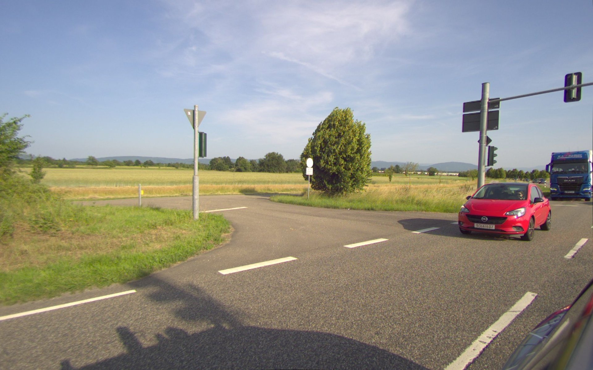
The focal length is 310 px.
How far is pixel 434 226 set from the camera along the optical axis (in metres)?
10.2

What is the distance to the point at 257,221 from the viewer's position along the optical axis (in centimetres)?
1163

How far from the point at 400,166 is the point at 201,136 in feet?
156

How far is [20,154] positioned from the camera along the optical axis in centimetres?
1070

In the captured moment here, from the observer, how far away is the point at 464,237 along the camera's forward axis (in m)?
8.08

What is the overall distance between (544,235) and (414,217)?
4527mm

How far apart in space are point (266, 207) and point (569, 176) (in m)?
24.4

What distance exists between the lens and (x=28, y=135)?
483 inches

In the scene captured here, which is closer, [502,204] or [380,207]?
[502,204]

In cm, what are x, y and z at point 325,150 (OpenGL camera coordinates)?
(239, 215, -2195)

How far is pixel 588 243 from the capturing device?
7234 millimetres

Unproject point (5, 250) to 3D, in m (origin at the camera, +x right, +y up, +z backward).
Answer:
(-6.05, -1.40, -6.47)

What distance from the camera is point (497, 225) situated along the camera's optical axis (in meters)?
7.85

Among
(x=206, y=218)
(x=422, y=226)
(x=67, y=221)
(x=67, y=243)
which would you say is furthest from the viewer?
(x=206, y=218)

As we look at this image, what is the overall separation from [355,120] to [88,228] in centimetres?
1976

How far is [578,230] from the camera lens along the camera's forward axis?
30.1ft

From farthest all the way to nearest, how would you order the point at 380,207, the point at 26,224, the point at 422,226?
the point at 380,207, the point at 422,226, the point at 26,224

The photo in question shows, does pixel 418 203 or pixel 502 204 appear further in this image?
pixel 418 203

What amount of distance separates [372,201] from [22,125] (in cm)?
1657

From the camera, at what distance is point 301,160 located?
23170mm

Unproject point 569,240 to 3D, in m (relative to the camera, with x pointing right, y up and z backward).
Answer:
(6.90, -1.40, -7.63)

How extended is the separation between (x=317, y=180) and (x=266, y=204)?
242 inches

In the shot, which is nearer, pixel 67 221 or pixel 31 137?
pixel 67 221
